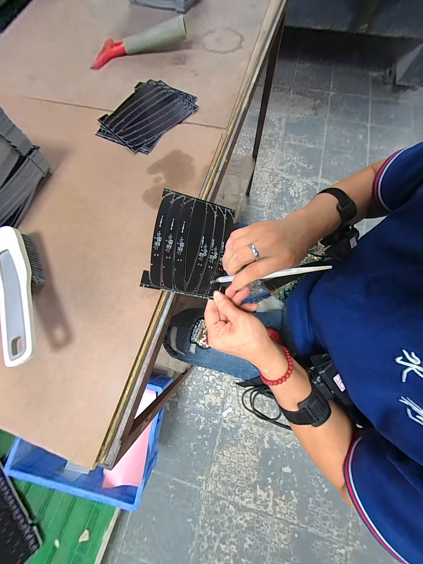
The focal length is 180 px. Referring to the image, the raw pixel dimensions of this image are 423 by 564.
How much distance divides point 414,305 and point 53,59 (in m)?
0.787

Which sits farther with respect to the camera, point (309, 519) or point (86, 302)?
point (309, 519)

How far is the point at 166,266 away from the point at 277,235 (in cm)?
15.3

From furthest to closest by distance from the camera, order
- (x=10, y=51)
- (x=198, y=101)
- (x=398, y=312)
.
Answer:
(x=10, y=51) > (x=198, y=101) > (x=398, y=312)

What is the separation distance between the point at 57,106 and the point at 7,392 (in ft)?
1.765

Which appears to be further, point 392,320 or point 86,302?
point 86,302

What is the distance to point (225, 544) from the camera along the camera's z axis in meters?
0.767

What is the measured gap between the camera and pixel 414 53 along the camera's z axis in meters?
1.056

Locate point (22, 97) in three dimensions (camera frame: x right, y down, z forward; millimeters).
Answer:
(-414, -405, 395)

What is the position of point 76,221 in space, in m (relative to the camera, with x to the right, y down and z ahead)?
(-0.221, -0.099, 0.295)

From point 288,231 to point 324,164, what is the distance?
1361 millimetres

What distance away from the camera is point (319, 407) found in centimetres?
23.2

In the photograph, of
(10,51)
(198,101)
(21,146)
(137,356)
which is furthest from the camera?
(10,51)

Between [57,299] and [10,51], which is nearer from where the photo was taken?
[57,299]

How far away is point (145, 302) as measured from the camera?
9.81 inches

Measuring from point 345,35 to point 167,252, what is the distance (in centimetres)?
169.5

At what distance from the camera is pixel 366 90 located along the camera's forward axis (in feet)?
4.098

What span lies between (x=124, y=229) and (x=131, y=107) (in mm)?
277

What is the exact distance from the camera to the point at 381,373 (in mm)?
166

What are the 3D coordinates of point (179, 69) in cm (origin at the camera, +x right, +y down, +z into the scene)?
(-6.9, -46.4, 39.4)

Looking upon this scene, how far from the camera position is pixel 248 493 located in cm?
80.4

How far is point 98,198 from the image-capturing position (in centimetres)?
30.6

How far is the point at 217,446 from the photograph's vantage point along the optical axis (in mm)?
853
